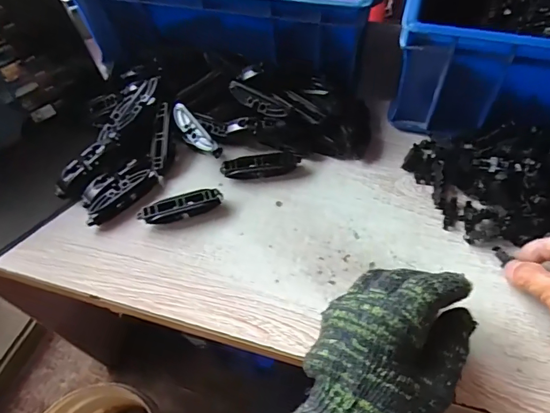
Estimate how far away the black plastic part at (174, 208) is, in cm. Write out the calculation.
Opposite edges: (137, 219), (222, 195)
True size ≈ 8.8 cm
Size in pixels = √((222 − 137)² + (219 − 195)²) = 88 px
Focal length ≈ 430 px
Depth = focal length × true size ÷ size in pixels = 430 × 8.8 ÷ 88 = 43.0 cm
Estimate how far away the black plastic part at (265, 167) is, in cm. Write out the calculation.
Opposite edges: (220, 170), (301, 159)
True size ≈ 8.5 cm
Size in pixels = √((301 − 220)² + (170 − 159)²) = 82 px
Depth = focal length × true size ÷ size in pixels = 430 × 8.5 ÷ 82 = 44.6 cm
